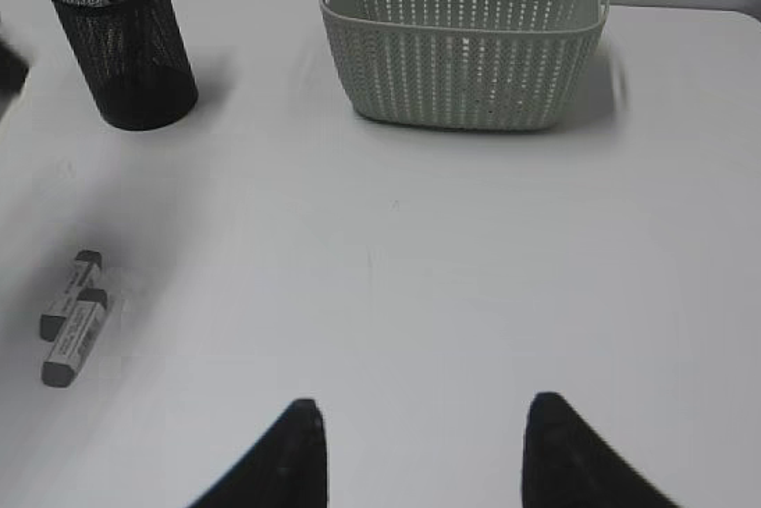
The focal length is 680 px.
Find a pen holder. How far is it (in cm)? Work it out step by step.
Location: (125, 63)
Edge pixels: (82, 71), (181, 41)
Size in pixels = sqrt((181 - 82)^2 + (71 - 41)^2) = 103 px
Actual size: about 7.3 cm
Distance from the camera = focal length * actual size / size in pixels = 680 * 7.3 / 103 = 48.2 cm
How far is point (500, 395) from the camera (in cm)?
38.8
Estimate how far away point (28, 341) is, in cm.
40.8
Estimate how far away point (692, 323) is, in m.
0.422
